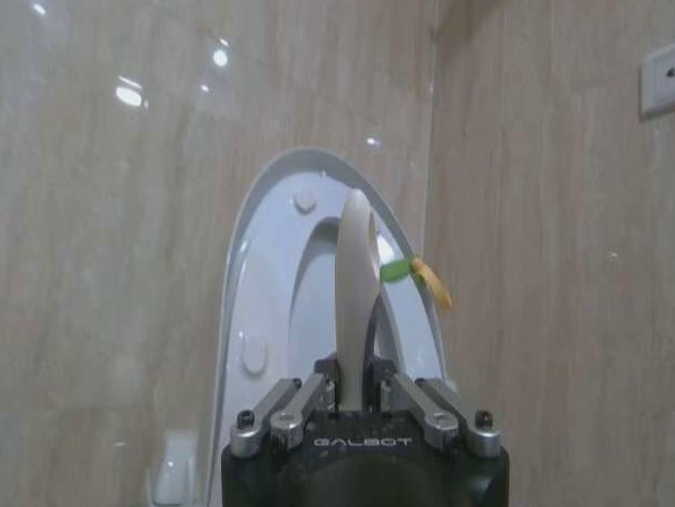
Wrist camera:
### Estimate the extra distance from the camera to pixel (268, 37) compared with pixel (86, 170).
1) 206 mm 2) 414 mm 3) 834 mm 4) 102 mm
1

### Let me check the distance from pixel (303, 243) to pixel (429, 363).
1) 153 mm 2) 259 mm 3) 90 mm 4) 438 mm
2

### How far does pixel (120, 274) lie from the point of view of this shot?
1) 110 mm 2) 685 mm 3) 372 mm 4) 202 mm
2

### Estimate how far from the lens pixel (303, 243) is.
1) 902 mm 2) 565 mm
2

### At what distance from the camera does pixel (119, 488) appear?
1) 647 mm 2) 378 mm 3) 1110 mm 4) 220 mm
1

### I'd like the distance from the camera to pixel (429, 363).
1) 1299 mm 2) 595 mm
2

